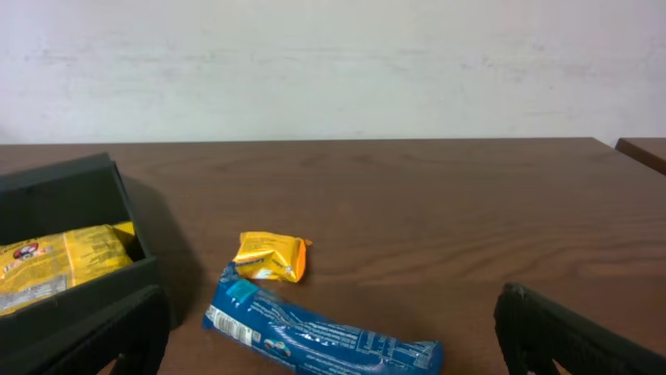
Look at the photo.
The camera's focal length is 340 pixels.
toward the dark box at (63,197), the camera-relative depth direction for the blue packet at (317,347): farther
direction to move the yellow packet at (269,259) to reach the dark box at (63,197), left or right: left
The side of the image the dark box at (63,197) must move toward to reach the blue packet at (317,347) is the right.
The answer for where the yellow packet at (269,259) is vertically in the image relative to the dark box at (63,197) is down.
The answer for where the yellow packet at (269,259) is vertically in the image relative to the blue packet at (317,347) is up.
